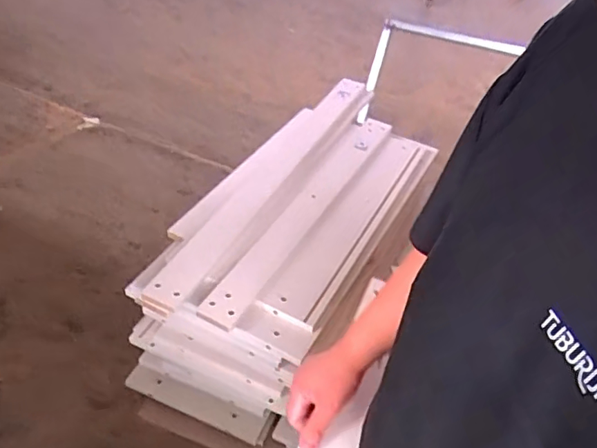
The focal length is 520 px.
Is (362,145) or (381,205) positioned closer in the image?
(381,205)

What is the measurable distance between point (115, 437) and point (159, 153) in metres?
1.54

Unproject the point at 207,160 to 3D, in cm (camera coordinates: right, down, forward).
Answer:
(-49.4, -34.4, 284.0)

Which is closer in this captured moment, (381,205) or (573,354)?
(573,354)

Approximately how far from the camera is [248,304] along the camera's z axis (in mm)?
1061

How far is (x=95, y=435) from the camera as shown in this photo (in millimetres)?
1585

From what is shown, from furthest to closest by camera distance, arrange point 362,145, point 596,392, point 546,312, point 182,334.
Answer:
point 362,145
point 182,334
point 546,312
point 596,392

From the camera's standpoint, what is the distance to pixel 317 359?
0.69 metres

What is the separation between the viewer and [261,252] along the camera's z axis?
1.15 meters

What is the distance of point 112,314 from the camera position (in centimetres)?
192.9

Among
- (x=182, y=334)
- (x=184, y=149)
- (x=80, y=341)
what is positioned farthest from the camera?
(x=184, y=149)

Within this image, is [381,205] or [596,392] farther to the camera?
[381,205]

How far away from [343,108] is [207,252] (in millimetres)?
768

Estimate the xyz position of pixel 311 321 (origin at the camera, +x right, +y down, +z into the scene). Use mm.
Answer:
(26, 196, 1060)

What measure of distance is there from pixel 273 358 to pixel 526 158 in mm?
833

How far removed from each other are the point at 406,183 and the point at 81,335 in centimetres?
125.5

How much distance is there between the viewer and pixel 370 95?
1775 millimetres

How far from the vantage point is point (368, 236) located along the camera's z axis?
127.4 centimetres

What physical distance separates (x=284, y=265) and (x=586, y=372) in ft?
3.07

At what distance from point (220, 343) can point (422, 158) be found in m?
0.84

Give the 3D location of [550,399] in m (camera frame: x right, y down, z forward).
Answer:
(0.111, 0.078, 0.232)

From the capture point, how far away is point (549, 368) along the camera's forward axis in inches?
9.23

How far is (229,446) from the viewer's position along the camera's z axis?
3.861 ft
